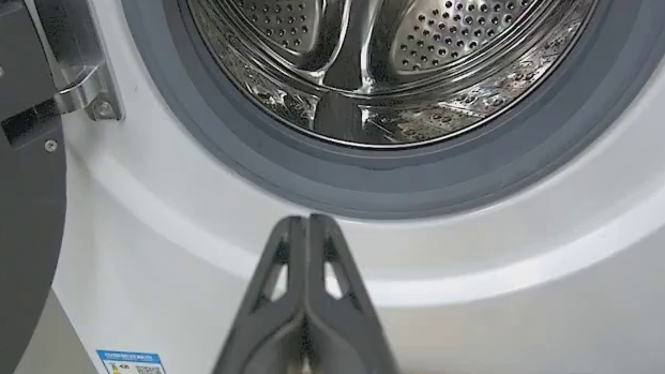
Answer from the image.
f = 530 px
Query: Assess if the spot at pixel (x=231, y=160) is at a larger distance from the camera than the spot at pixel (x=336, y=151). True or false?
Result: false
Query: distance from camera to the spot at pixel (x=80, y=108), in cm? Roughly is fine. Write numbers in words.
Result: thirty-four centimetres
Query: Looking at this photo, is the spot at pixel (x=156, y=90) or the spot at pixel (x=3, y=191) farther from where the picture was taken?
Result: the spot at pixel (x=156, y=90)
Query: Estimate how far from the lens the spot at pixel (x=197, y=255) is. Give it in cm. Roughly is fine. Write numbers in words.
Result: forty-three centimetres
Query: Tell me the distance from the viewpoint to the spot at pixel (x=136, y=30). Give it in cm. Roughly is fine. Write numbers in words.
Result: thirty-four centimetres
